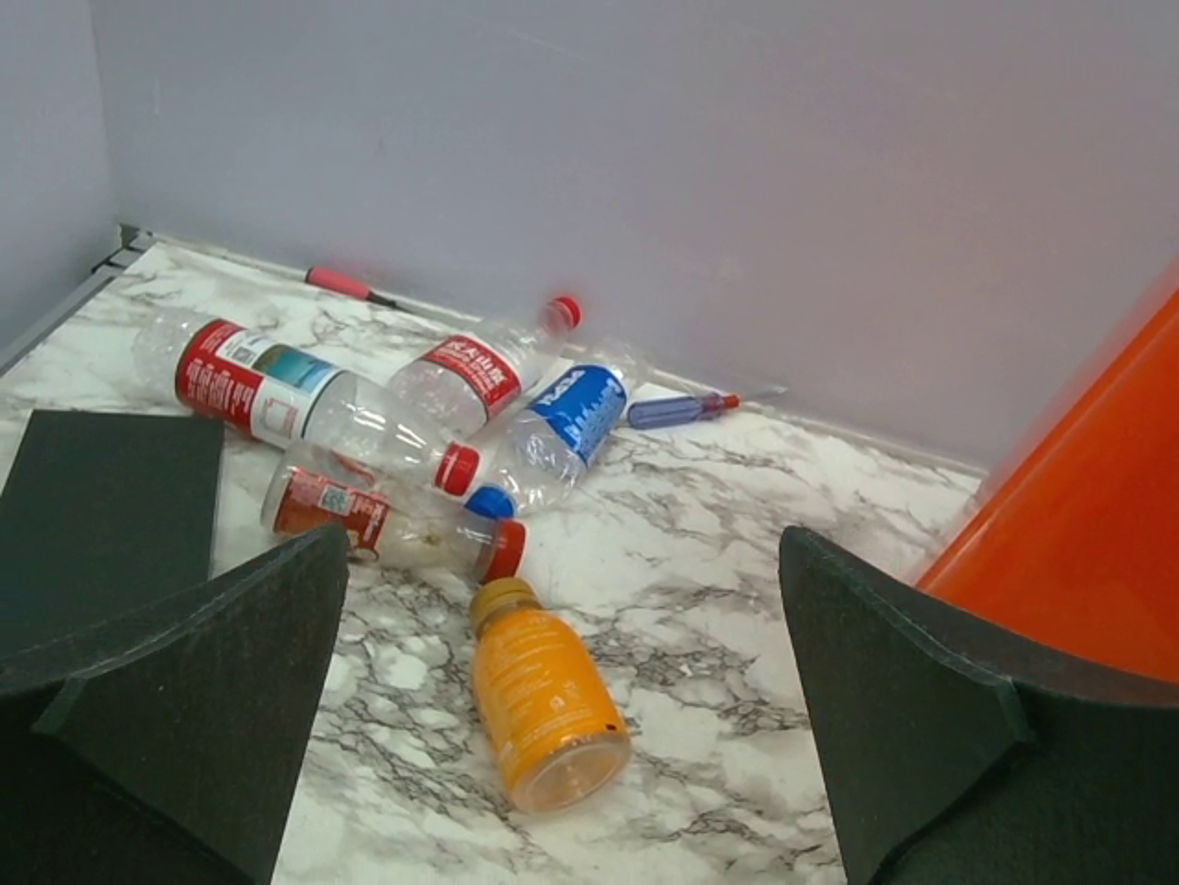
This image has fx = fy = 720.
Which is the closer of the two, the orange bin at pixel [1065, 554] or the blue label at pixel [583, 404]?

In the depth comparison of the orange bin at pixel [1065, 554] and the blue label at pixel [583, 404], the closer one is the orange bin.

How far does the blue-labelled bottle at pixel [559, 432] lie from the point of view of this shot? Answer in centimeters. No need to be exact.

The blue-labelled bottle at pixel [559, 432] is at a depth of 52 cm.

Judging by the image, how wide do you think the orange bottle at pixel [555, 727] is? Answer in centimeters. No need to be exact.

The real-world width of the orange bottle at pixel [555, 727] is close to 6 cm.

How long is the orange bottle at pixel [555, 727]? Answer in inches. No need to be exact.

The true length of the orange bottle at pixel [555, 727], not its pixel size, is 5 in.

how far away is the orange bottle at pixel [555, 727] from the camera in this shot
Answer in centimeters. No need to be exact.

Looking through the camera, the orange bottle at pixel [555, 727] is about 33 cm away.

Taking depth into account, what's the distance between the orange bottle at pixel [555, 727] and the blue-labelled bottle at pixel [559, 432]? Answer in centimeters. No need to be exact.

Between the orange bottle at pixel [555, 727] and the blue-labelled bottle at pixel [559, 432], the distance is 24 cm.

